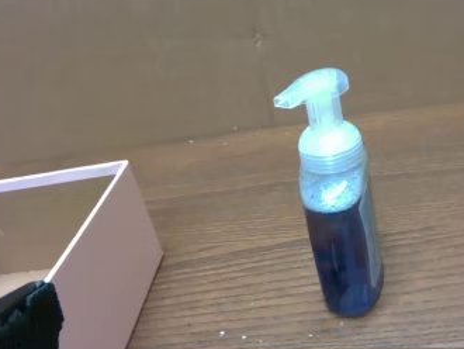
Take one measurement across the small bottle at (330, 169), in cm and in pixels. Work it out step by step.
Physical size ≈ 16.9 cm
Endpoints: (307, 74), (365, 312)
Apparent size = √((365 - 307)² + (312 - 74)²) = 245 px
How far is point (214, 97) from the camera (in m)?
0.636
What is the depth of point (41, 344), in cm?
8.9
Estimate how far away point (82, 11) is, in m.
0.601
